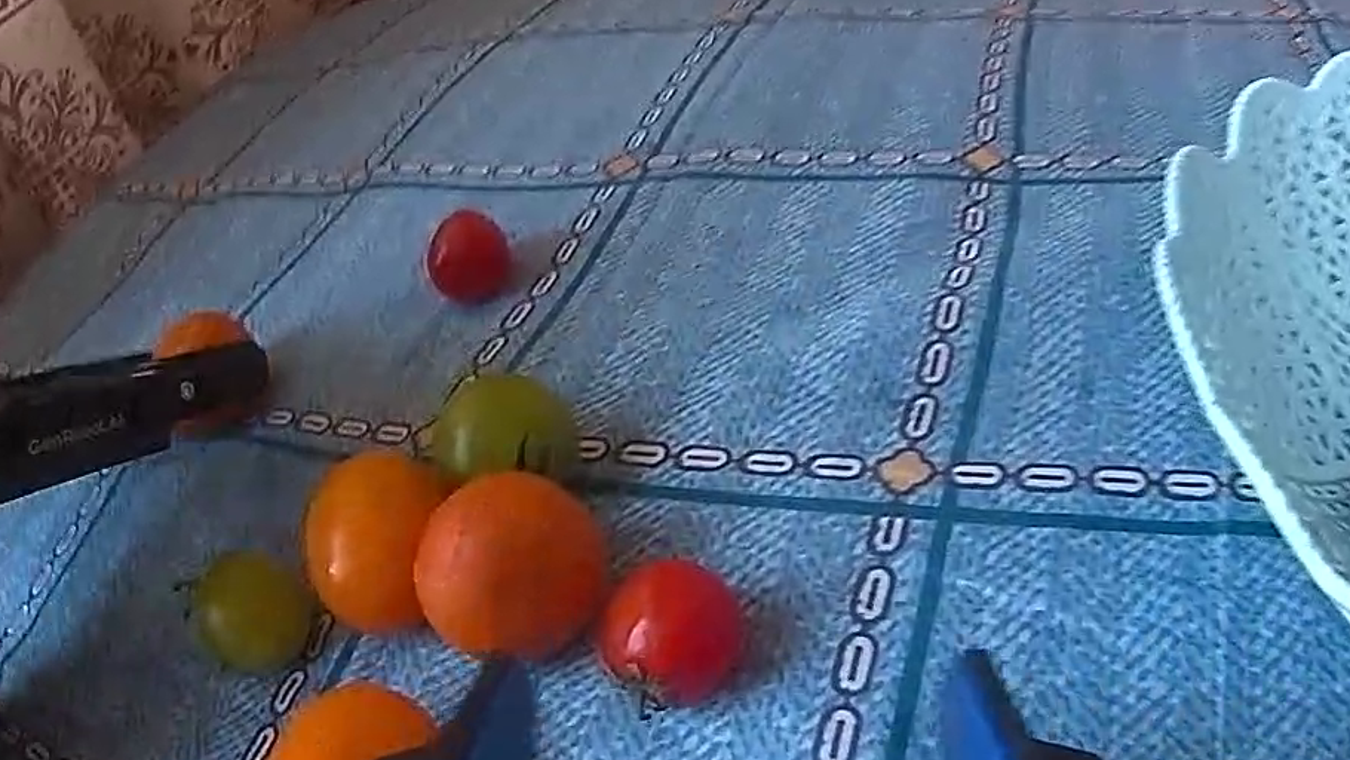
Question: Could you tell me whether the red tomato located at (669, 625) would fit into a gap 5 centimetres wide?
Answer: Yep

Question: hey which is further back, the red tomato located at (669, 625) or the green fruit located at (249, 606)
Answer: The green fruit

